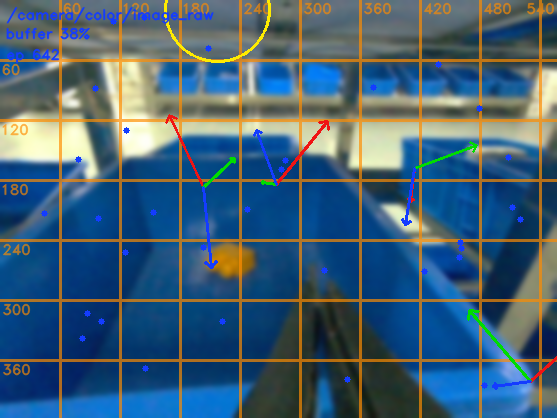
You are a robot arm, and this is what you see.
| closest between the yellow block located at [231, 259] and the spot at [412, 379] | The spot at [412, 379] |
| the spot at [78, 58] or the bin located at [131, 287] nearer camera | The bin located at [131, 287] |
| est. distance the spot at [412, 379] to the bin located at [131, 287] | 0.537 m |
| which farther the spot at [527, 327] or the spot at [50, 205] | The spot at [50, 205] |
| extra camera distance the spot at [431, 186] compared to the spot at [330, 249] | 0.318 m |
